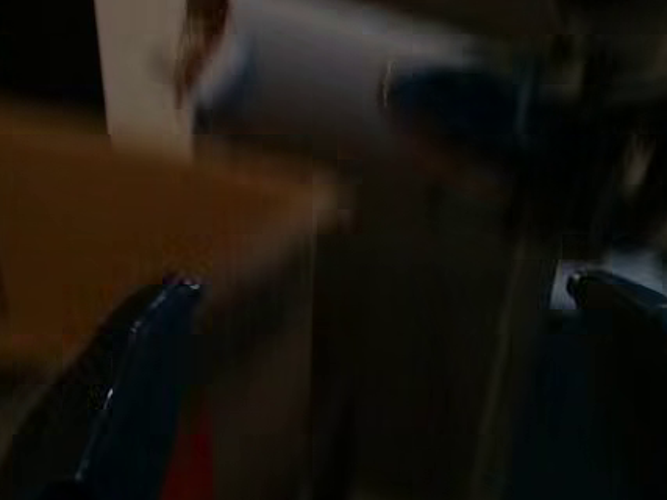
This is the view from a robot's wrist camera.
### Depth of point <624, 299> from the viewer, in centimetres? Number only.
9

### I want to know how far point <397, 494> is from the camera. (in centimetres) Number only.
97

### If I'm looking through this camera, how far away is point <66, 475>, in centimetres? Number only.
7

